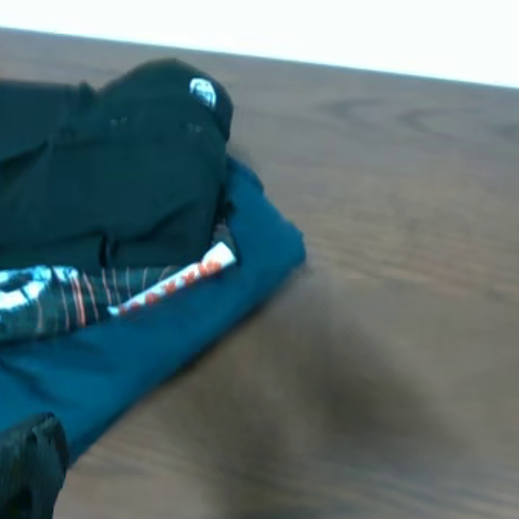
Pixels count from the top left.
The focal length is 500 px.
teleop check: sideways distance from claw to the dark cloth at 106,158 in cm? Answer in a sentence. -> The sideways correction needed to align the end effector with the dark cloth at 106,158 is 12.2 cm left.
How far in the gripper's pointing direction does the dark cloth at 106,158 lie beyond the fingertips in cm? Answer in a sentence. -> The dark cloth at 106,158 lies ahead of the gripper tips, along the gripper axis, by 23.5 cm.
